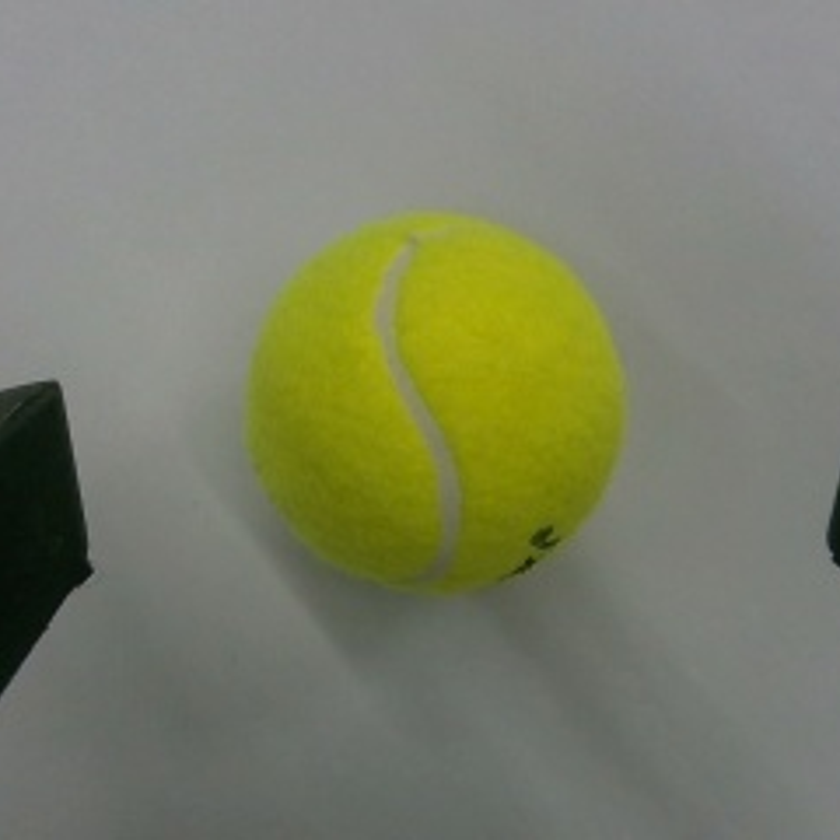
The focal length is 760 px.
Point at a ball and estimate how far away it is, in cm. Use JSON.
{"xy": [439, 400], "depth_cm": 10.9}
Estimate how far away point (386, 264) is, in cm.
11.6
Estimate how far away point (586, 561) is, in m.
0.167
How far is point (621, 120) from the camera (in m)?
0.198
